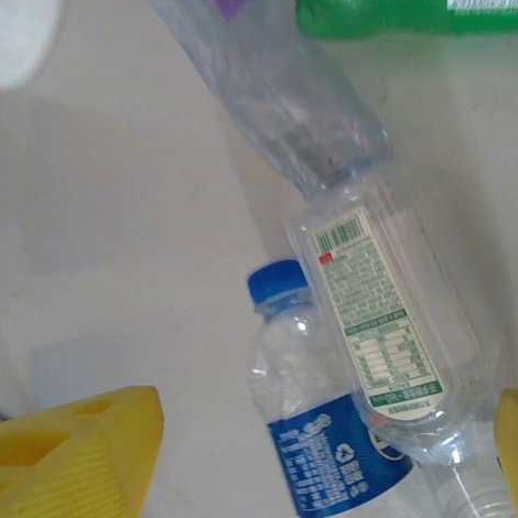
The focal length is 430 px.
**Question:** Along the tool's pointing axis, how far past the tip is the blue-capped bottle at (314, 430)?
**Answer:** About 2.3 inches along the axis.

